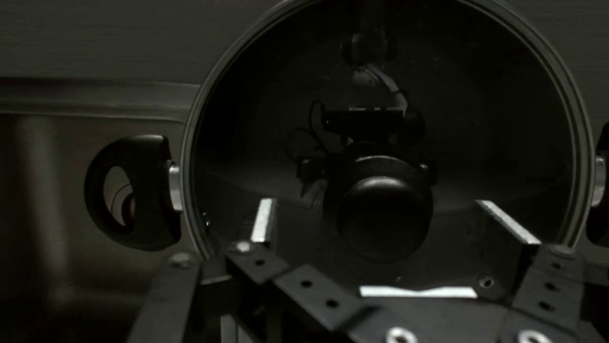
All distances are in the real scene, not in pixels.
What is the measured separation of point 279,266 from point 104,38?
31.7 cm

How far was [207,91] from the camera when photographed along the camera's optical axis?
21.4 cm

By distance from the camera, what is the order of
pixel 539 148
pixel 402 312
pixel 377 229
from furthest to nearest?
pixel 539 148
pixel 377 229
pixel 402 312

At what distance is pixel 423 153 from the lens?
30.7cm

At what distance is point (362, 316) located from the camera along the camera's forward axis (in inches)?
3.12

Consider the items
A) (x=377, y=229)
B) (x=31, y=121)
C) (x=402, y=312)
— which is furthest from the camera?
(x=31, y=121)

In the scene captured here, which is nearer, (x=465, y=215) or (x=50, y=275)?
(x=465, y=215)

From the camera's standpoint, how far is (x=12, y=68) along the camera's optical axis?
336 millimetres

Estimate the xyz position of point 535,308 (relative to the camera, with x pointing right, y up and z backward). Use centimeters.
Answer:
(5.5, -3.2, -8.3)

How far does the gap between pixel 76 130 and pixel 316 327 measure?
0.565m

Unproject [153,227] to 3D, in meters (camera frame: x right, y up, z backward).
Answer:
(-0.106, -0.038, -0.244)

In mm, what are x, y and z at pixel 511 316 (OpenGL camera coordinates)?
(47, -33, -79)

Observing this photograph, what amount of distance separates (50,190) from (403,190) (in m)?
0.585

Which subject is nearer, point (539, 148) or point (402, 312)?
point (402, 312)

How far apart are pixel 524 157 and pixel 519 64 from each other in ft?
0.248

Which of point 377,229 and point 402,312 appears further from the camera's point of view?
point 377,229

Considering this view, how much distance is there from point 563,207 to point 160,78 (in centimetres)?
33.4

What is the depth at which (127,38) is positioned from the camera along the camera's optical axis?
1.042ft

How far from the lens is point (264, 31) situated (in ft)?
0.670

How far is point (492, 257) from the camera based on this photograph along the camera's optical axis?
140mm

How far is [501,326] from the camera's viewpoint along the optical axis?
79 mm

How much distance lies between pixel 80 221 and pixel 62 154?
0.372 ft

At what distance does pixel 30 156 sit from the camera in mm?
525
